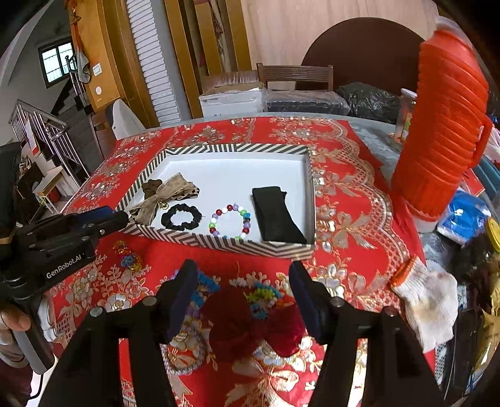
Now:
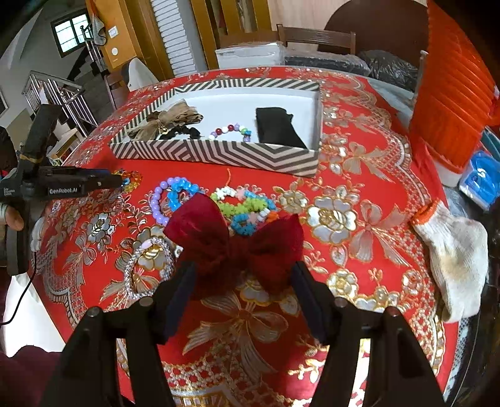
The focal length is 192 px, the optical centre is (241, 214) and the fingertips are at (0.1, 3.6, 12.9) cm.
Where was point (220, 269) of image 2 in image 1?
[243, 342]
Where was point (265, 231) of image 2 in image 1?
[276, 316]
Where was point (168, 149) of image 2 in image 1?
[176, 237]
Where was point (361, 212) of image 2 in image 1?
[348, 284]
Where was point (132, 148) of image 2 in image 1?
[137, 229]
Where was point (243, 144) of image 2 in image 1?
[249, 241]
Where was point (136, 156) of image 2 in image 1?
[141, 235]
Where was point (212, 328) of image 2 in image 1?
[244, 387]
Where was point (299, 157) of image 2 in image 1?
[298, 249]
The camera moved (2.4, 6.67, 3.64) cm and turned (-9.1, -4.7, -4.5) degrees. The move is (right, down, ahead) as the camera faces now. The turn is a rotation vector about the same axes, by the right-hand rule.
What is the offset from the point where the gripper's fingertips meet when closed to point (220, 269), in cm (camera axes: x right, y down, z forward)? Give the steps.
In image 1: (243, 342)
Lens distortion: too large to triangulate
Depth by eye ≈ 13.7 cm
Right of the camera ≈ -1.6 cm
Down from the camera ≈ 4.1 cm
From the fingertips = (right, down, depth) - fingertips = (-1.6, 4.1, 13.7) - (0.1, 3.6, 12.9) = (-1.7, 0.5, 0.8) cm
Is that point where the fingertips would close? maybe
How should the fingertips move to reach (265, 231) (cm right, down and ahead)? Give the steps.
In image 1: (276, 316)
Lens distortion: too large to triangulate
Depth by eye ≈ 14.3 cm
Right of the camera = (x - centre x) · depth / focal length = (265 - 241) · 14.3 / 192 = 1.8 cm
Down from the camera = (y - centre y) · depth / focal length = (231 - 214) · 14.3 / 192 = 1.3 cm
From the fingertips = (right, down, depth) - fingertips = (1.8, 1.3, 14.3) - (0.1, 3.6, 12.9) = (1.7, -2.3, 1.4) cm
Is that point where the fingertips would close? no
